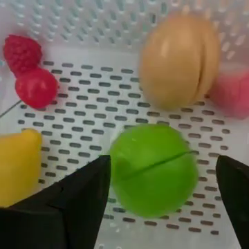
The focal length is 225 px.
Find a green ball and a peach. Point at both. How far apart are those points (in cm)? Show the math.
Green ball: at (152, 169), depth ≈ 10.7 cm
Peach: at (179, 60), depth ≈ 11.5 cm
Offset across the image ≈ 5.6 cm
Depth offset = 11.5 - 10.7 = 0.8 cm
Total distance = √(offset across the image² + depth offset²) = √(5.6² + 0.8²) = 5.7 cm
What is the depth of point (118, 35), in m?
0.14
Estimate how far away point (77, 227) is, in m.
0.07
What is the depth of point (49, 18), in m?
0.13
